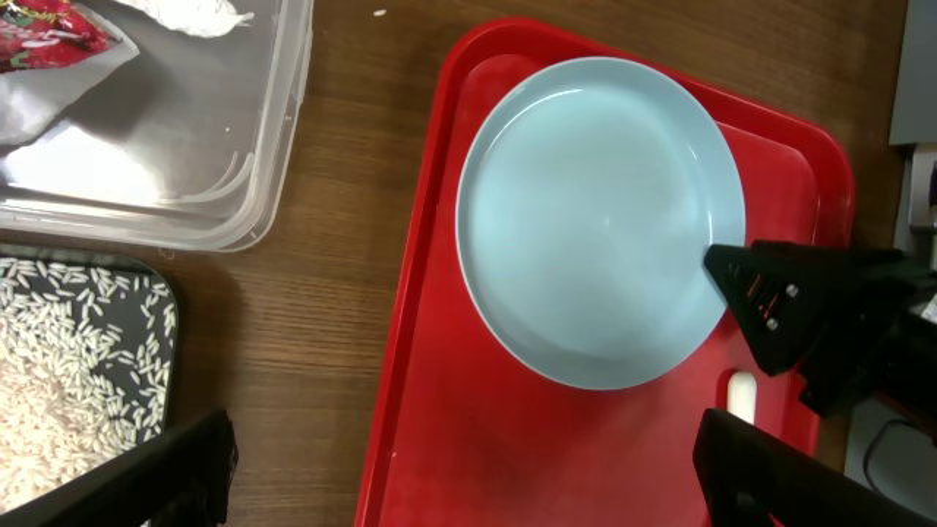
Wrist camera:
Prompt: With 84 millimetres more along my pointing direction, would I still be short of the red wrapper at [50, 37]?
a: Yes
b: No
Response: a

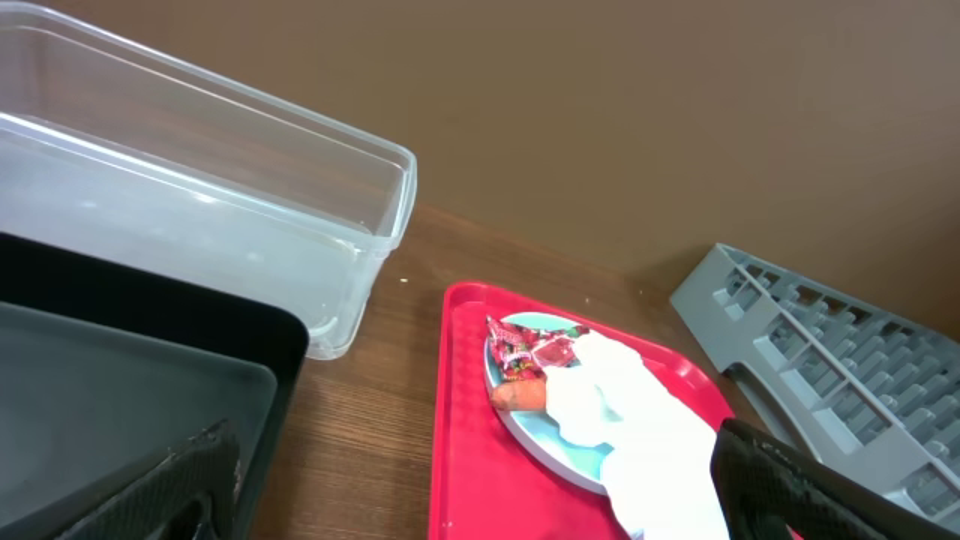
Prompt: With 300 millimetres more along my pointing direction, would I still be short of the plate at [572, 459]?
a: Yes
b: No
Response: b

